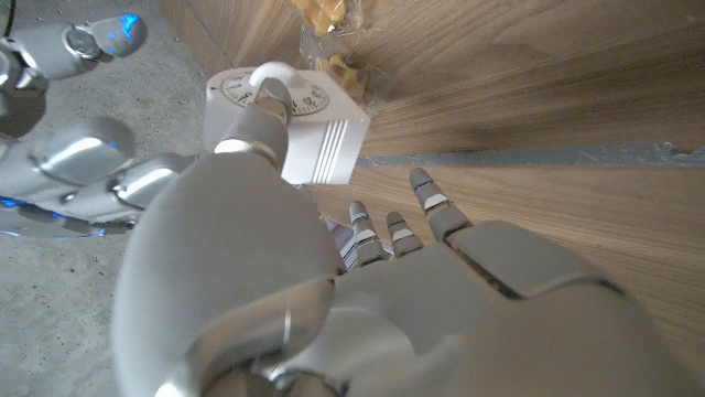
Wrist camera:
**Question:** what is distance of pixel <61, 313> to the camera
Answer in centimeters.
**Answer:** 67.8

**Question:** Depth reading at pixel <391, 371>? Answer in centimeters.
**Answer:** 5.4

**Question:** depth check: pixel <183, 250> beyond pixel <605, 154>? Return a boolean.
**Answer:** False

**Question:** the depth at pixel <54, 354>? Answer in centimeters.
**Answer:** 67.9

